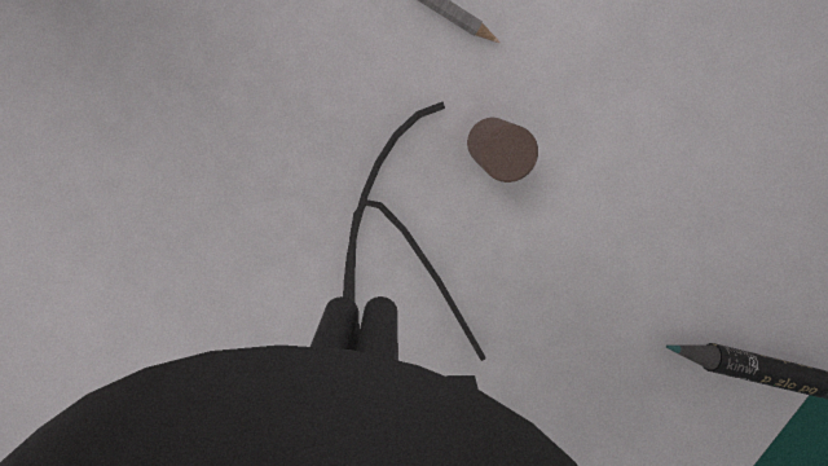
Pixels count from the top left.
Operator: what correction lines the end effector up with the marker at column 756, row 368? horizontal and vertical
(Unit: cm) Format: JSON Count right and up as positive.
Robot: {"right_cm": 21.8, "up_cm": -10.3}
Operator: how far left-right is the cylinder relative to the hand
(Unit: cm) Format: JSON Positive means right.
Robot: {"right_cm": 5.2}
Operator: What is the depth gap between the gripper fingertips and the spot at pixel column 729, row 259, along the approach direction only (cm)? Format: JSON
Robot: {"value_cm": 16.8}
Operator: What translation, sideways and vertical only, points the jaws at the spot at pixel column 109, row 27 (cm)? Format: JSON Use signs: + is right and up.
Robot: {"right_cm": -13.5, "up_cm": 8.5}
